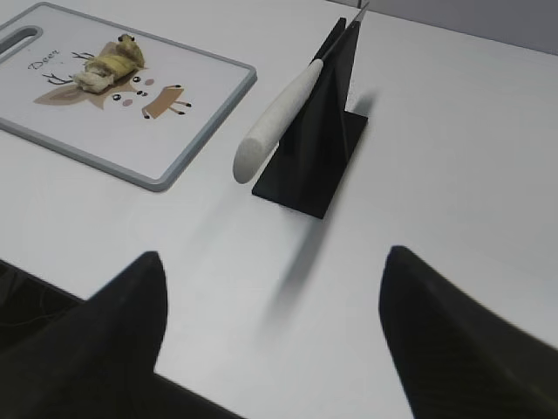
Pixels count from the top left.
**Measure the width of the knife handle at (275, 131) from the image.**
0.021 m

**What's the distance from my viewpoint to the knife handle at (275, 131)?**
0.292 m

